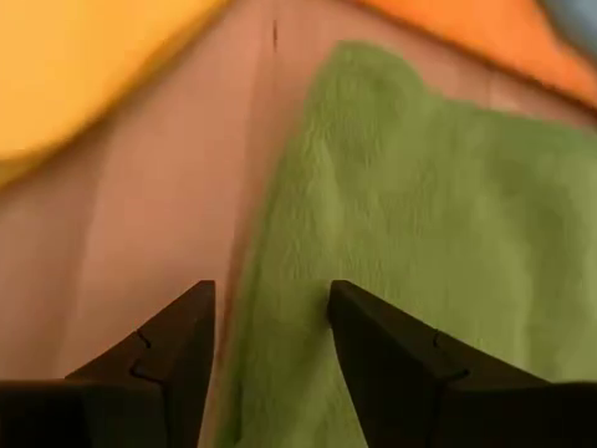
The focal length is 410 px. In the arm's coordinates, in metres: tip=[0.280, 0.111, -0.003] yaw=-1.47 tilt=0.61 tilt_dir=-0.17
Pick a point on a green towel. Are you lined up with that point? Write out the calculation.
Green towel: at (455, 204)
Spot straight below the gripper: (279, 295)
Error right in the picture ≈ 0.058 m
Error up in the picture ≈ 0.029 m
Picture right, in the arm's axes = (cos(yaw), sin(yaw)) = (cos(-1.47), sin(-1.47)) = (0.101, -0.995)
Picture up, in the arm's axes = (-sin(yaw), cos(yaw)) = (0.995, 0.101)
Move = error right × picture right + error up × picture up = 0.058 × (0.101, -0.995) + 0.029 × (0.995, 0.101) = (0.035, -0.055) m
New position = tip + move = (0.280, 0.111) + (0.035, -0.055) = (0.315, 0.056) m
Distance to move = √(0.035² + (-0.055)²) = 0.065 m
Lined up (within 0.02 m)? 0.065 ≥ 0.02, so no
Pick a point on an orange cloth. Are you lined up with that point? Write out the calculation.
Orange cloth: at (501, 29)
Spot straight below the gripper: (279, 295)
Error right in the picture ≈ 0.091 m
Error up in the picture ≈ 0.102 m
Picture right, in the arm's axes = (cos(yaw), sin(yaw)) = (cos(-1.47), sin(-1.47)) = (0.101, -0.995)
Picture up, in the arm's axes = (-sin(yaw), cos(yaw)) = (0.995, 0.101)
Move = error right × picture right + error up × picture up = 0.091 × (0.101, -0.995) + 0.102 × (0.995, 0.101) = (0.111, -0.080) m
New position = tip + move = (0.280, 0.111) + (0.111, -0.080) = (0.391, 0.031) m
Distance to move = √(0.111² + (-0.080)²) = 0.137 m
Lined up (within 0.02 m)? 0.137 ≥ 0.02, so no
